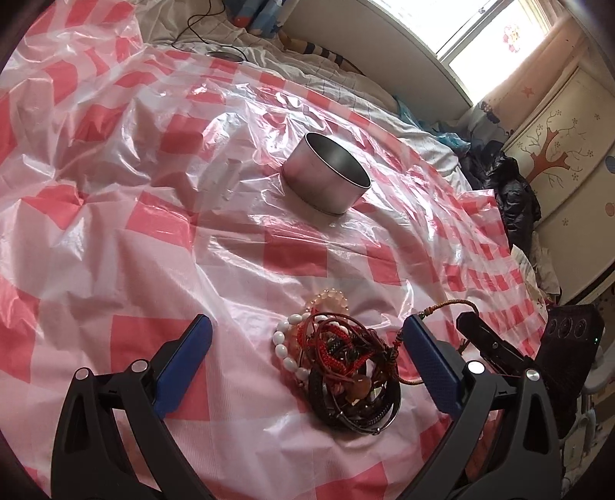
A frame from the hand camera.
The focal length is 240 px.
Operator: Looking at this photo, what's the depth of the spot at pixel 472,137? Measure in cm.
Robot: around 100.9 cm
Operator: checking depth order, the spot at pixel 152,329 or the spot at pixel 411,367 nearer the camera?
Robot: the spot at pixel 152,329
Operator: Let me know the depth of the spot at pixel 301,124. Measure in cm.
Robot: around 36.1 cm
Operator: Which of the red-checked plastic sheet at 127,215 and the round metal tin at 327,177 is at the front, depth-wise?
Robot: the red-checked plastic sheet
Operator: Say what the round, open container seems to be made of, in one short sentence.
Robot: It seems to be made of shiny metal.
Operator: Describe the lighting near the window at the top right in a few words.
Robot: Very bright and overexposed
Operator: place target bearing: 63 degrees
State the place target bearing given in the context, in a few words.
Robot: 63 degrees
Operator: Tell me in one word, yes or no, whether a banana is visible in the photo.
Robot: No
